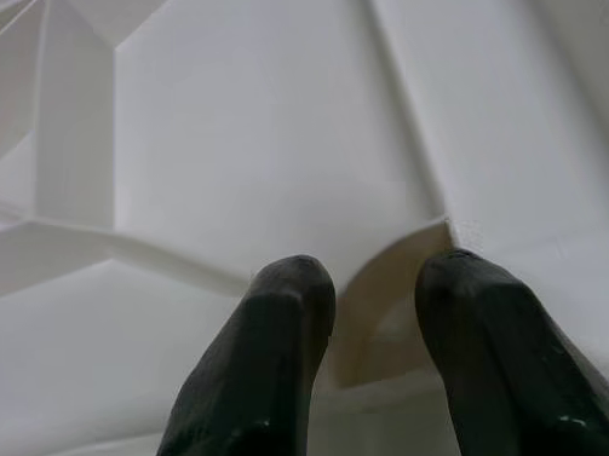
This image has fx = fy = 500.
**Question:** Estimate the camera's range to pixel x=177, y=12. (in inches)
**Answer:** 7.8 in

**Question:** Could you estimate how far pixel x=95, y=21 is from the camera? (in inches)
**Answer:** 7.9 in

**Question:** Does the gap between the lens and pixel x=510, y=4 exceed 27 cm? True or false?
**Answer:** False

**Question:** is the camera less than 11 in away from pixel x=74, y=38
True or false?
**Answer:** True

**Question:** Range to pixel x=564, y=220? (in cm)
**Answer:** 11.0 cm

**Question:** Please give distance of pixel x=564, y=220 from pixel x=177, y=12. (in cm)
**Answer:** 16.4 cm

